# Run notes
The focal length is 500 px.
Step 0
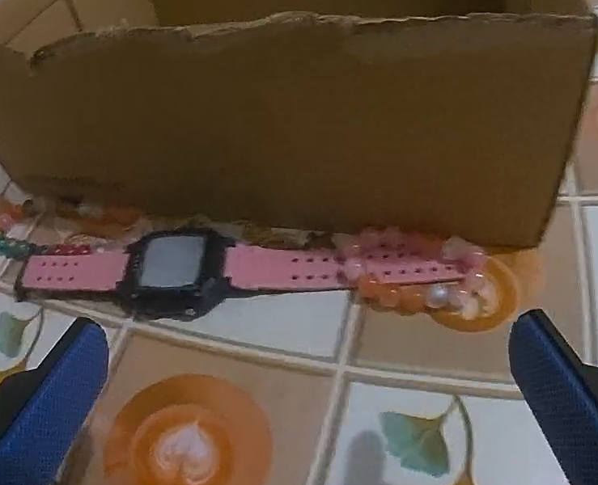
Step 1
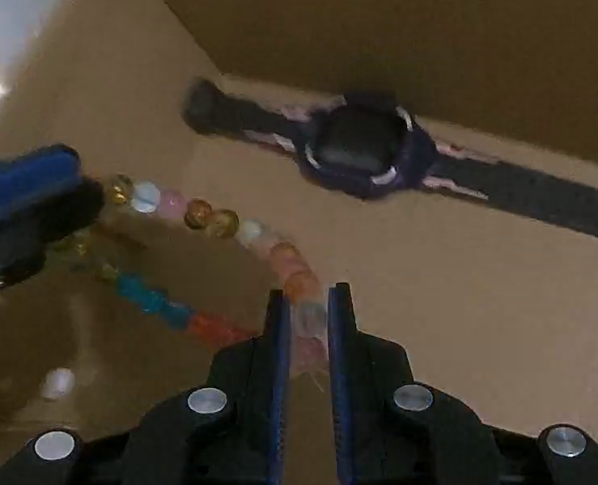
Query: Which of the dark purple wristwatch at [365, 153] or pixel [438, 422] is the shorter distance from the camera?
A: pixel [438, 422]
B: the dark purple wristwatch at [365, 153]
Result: A
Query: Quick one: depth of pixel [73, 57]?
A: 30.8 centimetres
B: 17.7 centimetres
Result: B
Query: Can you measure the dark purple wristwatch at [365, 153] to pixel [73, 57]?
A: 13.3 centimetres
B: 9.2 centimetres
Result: A
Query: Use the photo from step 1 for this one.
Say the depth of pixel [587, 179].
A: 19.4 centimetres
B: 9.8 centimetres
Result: A
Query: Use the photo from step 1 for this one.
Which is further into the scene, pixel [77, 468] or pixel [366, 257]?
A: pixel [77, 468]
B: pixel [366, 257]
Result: B
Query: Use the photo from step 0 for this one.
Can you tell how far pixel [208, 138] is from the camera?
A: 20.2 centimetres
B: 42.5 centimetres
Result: A
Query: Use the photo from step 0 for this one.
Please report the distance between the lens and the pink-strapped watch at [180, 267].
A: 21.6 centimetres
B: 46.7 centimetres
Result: A
